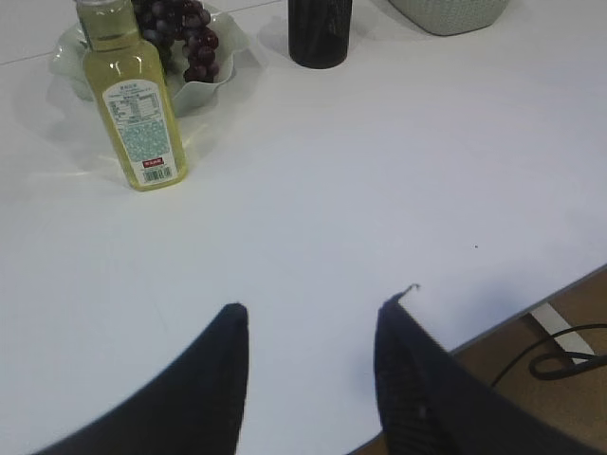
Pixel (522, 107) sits 56 centimeters from the camera.
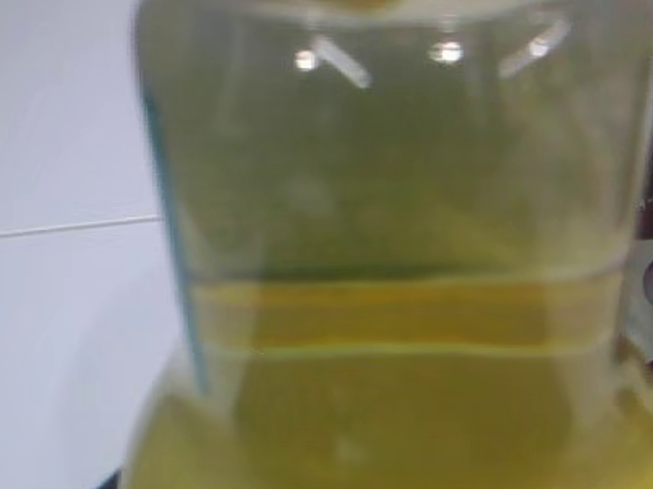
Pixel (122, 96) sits 52 centimeters from the camera.
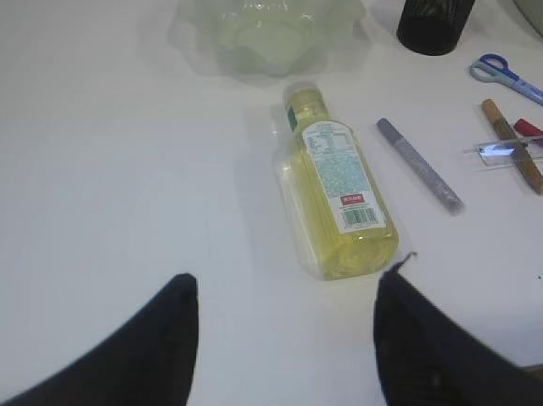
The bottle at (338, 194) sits 36 centimeters from the camera.
